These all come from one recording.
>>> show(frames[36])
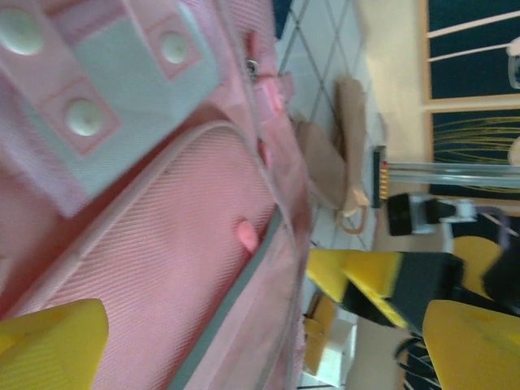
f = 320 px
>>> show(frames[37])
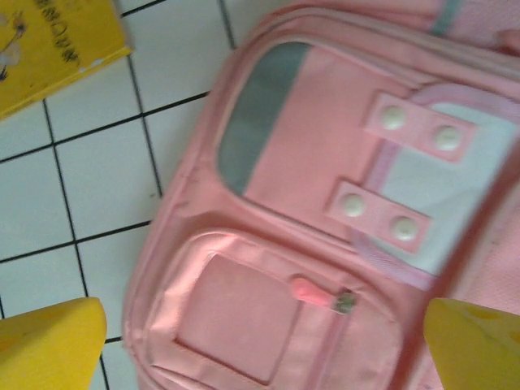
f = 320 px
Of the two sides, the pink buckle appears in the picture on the right.
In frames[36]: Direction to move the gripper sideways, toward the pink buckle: left.
